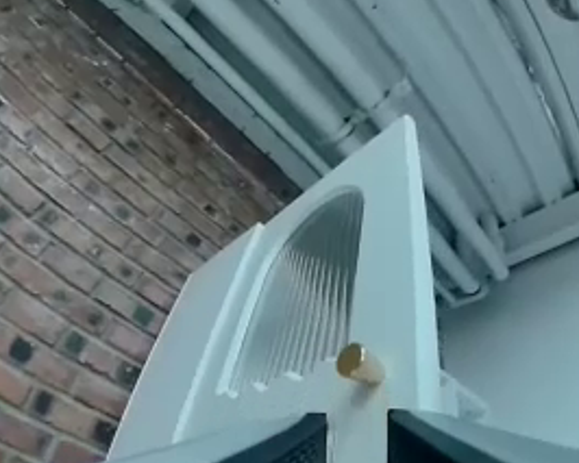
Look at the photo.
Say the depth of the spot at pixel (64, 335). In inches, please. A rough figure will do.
22 inches
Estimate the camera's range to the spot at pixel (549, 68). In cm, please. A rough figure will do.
100 centimeters
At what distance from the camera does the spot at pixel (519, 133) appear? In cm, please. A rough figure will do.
123 centimeters
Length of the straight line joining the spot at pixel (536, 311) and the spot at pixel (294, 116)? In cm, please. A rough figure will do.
138 centimeters
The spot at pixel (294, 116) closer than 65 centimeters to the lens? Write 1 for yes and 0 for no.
0
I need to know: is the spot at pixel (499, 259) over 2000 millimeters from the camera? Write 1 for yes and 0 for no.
0
